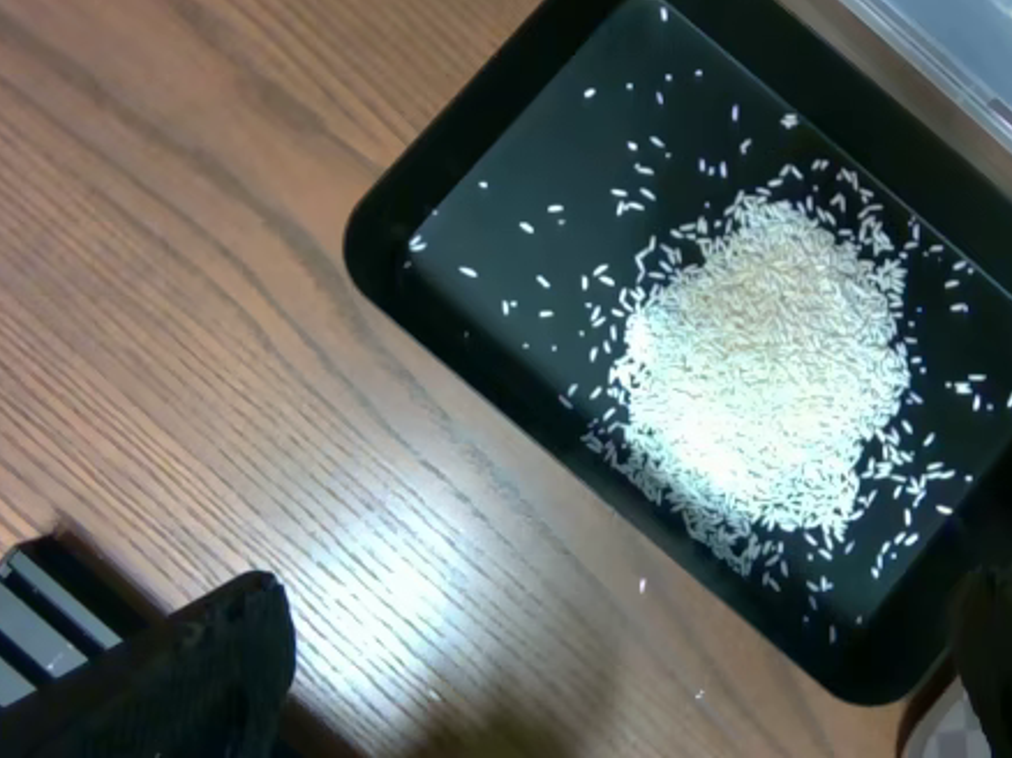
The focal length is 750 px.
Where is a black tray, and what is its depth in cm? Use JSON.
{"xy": [645, 21], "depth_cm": 32.3}
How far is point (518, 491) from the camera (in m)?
0.31
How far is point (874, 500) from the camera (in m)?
0.31
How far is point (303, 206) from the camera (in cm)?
31.2
